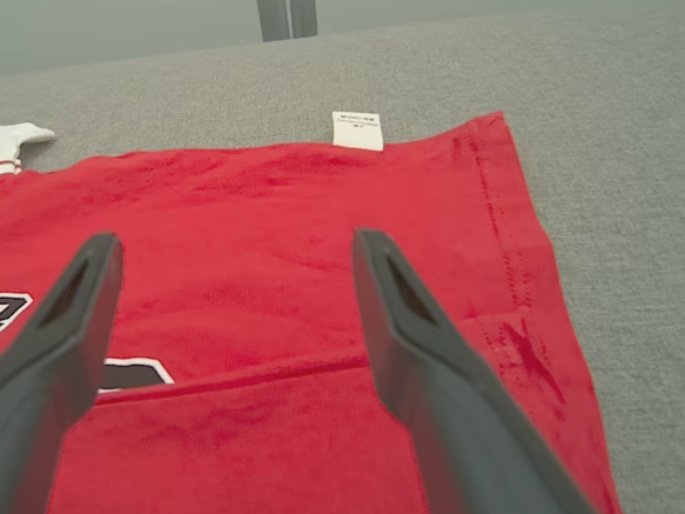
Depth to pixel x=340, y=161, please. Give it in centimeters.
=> 30.4 cm
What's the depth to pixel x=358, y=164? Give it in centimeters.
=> 30.4 cm
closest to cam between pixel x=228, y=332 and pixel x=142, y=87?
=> Pixel x=228, y=332
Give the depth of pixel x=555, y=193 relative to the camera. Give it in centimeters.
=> 28.7 cm
